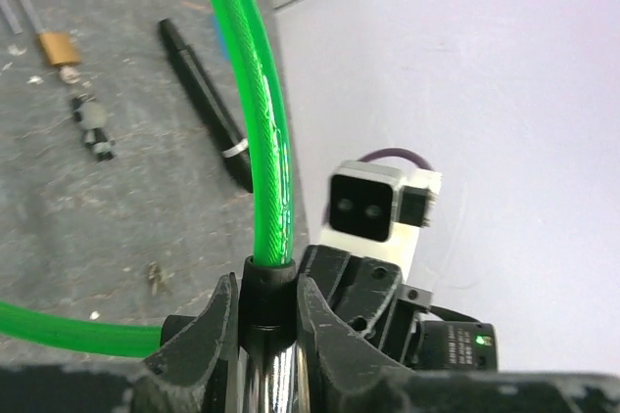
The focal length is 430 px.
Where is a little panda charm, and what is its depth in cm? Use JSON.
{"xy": [88, 110], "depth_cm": 37.4}
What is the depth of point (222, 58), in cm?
61.8
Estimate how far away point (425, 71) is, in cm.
72.6
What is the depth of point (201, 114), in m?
0.534
